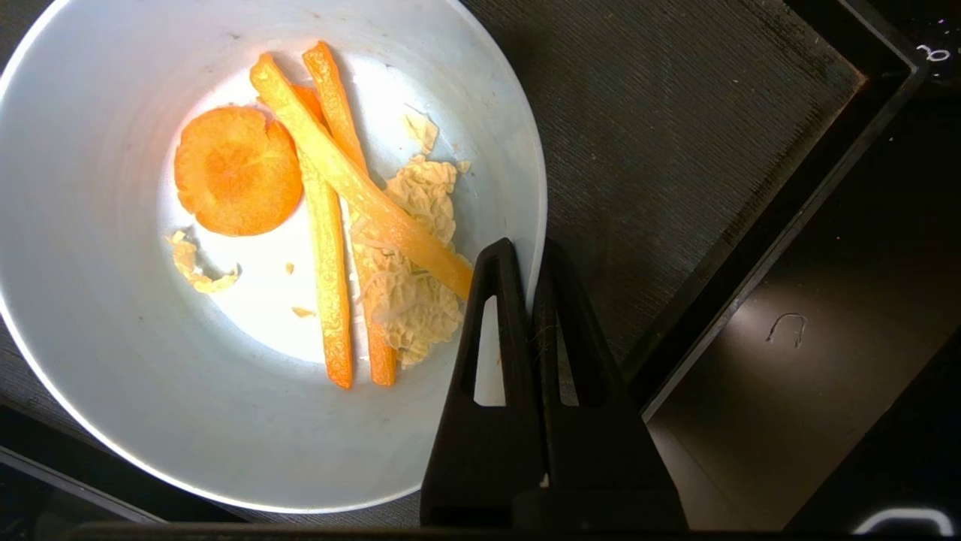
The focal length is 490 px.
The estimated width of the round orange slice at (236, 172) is 3.5 centimetres.
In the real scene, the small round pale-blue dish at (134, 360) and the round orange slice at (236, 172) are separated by 5.8 centimetres, point to point.
